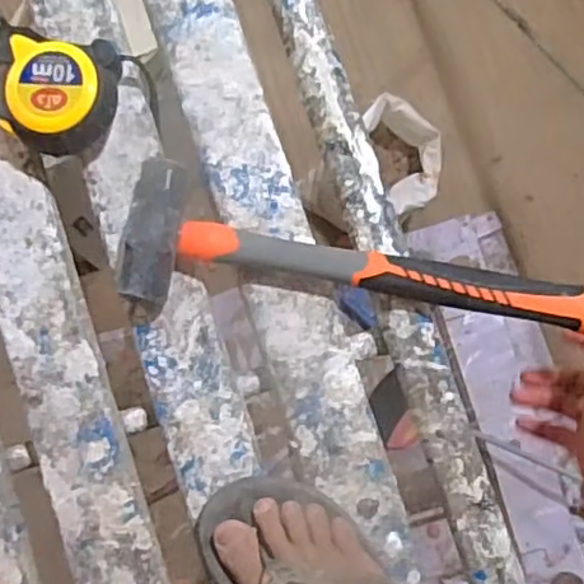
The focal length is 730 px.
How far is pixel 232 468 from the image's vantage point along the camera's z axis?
1.829 feet

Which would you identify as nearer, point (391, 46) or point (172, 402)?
point (172, 402)

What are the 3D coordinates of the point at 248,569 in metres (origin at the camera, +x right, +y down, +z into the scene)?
(-0.032, 0.200, 0.518)

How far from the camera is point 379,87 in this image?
2.441 metres

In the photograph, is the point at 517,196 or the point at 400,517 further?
the point at 517,196

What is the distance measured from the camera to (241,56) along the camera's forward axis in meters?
0.612

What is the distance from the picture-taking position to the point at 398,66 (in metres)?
2.443

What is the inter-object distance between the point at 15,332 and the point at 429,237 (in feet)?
6.154

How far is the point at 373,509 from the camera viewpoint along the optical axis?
0.561 metres

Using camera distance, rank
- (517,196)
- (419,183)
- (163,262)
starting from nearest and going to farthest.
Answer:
(163,262)
(419,183)
(517,196)

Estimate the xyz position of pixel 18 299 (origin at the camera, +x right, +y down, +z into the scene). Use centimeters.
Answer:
(-21.8, 0.6, 57.2)

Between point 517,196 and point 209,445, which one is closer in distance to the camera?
point 209,445

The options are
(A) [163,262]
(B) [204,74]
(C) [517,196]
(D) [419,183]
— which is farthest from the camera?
(C) [517,196]

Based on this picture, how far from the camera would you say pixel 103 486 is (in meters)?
0.553

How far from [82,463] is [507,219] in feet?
6.757

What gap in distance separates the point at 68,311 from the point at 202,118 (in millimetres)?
189

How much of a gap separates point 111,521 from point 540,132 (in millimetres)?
2044

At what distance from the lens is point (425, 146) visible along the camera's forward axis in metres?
2.001

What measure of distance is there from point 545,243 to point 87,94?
1.999m

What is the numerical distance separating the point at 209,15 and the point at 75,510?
1.351ft

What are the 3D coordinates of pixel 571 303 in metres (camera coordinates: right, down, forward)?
(0.208, 0.010, 0.562)

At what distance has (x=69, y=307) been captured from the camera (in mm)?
573

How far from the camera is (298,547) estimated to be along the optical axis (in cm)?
53.4
